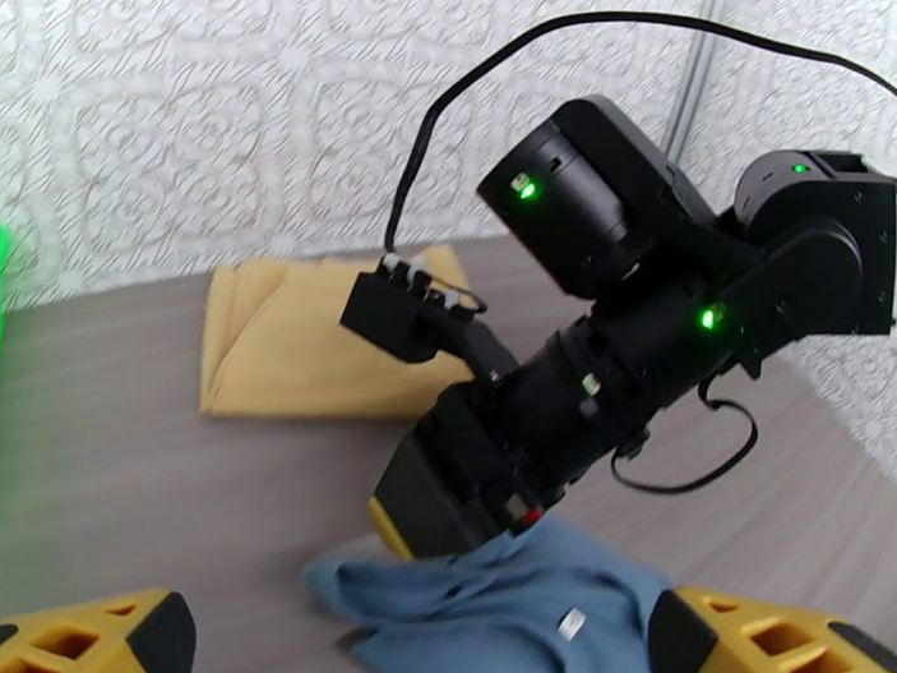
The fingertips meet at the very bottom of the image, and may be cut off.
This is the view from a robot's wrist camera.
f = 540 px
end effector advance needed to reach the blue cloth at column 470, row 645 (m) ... 0.12
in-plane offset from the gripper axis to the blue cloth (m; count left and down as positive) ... [-0.04, 0.19]
